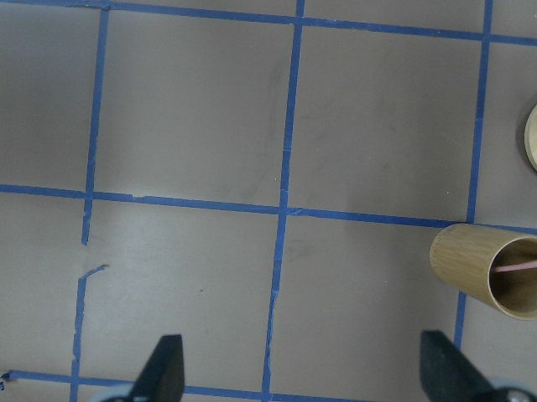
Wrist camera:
Q: The pale pink chopstick, left of the hand or right of it?
A: right
Q: what's the forward distance to the pale pink chopstick from the fingertips along the gripper's axis
I need it in metres.
A: 0.259
